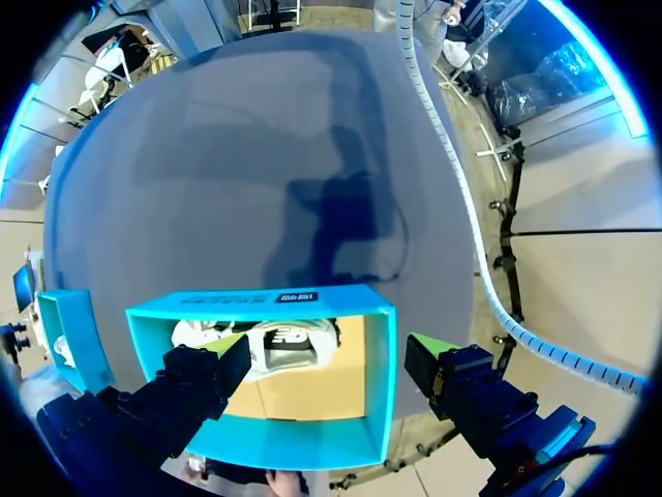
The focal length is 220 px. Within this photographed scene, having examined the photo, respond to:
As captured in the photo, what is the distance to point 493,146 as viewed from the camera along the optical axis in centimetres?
120.9

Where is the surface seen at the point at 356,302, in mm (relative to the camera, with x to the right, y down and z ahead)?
(31, 57, 247)

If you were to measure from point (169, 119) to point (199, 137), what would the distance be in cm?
13.3

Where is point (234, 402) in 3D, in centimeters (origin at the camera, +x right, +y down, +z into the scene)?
(-20.2, 31.6, 35.4)

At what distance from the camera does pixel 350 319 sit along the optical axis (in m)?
0.362

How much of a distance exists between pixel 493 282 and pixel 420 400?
4.269 feet

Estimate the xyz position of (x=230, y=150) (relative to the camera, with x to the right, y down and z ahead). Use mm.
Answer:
(-185, -192, 347)

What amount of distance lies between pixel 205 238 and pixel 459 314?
0.513m

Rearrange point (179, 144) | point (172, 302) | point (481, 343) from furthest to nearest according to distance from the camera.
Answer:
1. point (481, 343)
2. point (179, 144)
3. point (172, 302)

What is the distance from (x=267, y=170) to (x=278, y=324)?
0.835 ft

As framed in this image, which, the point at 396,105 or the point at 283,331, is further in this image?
the point at 396,105

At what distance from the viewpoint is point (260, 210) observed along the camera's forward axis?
1.158 feet

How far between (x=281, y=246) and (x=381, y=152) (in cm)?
24.4

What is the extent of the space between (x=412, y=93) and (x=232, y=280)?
529mm

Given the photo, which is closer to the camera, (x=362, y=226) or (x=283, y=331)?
(x=283, y=331)

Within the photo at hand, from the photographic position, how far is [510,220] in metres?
1.136

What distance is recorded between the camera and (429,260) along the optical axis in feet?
1.214

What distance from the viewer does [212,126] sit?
0.342m

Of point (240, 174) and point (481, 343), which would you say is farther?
point (481, 343)

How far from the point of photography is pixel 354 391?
1.197ft

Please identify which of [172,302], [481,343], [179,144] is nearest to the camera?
[172,302]

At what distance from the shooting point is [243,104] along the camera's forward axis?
0.344 metres

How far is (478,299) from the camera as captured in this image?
4.004 ft
